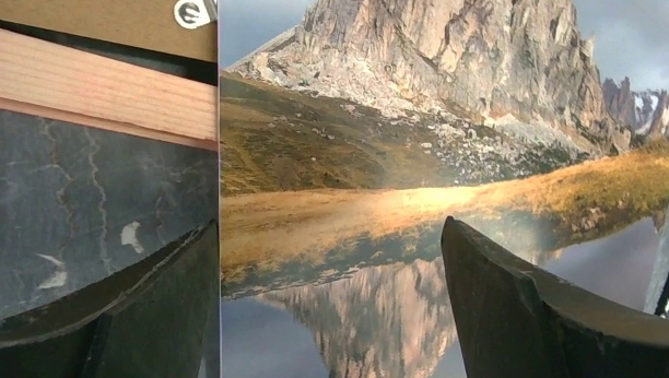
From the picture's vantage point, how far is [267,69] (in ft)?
0.46

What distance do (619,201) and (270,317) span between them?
0.659 feet

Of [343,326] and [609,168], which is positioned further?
[609,168]

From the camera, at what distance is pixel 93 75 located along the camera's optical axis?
11.9cm

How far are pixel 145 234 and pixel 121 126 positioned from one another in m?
0.04

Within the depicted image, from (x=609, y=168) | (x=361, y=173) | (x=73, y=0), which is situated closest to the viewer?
(x=73, y=0)

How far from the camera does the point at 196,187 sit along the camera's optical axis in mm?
159

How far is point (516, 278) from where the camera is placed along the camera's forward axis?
0.312ft

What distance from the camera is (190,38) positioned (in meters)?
0.13

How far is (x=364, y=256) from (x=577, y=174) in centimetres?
12.0

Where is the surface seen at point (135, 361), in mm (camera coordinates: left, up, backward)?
(37, -32, -88)

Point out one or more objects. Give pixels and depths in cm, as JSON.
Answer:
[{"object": "metal clip", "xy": [195, 13], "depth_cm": 12.6}]

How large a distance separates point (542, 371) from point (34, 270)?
140mm

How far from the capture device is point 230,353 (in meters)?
0.16

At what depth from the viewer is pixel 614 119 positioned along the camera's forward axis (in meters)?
0.23

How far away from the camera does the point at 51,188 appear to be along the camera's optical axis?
0.14 m

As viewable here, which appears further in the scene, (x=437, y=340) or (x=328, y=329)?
(x=437, y=340)

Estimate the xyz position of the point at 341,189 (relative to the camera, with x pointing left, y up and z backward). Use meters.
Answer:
(-0.002, 0.000, -0.163)
